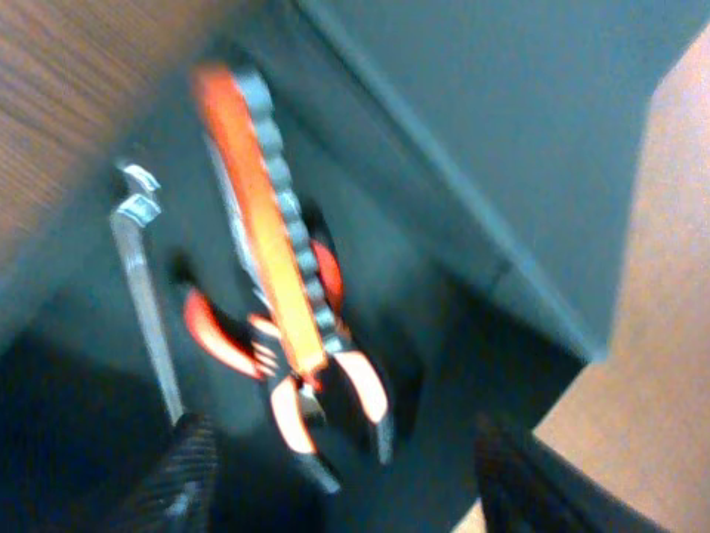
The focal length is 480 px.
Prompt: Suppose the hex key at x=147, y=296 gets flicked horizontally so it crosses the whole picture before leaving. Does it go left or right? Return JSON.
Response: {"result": "right"}

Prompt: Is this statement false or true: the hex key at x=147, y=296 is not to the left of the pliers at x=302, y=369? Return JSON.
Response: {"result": "false"}

